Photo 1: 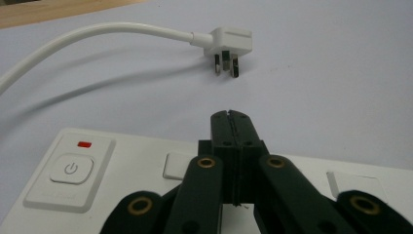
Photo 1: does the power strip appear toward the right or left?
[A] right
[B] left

B

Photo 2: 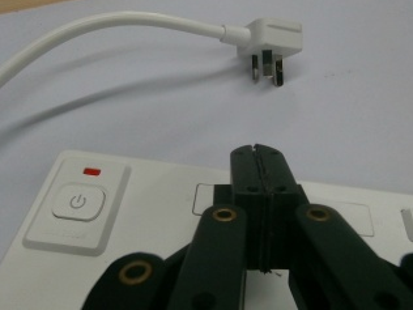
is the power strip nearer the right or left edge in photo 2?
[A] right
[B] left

B

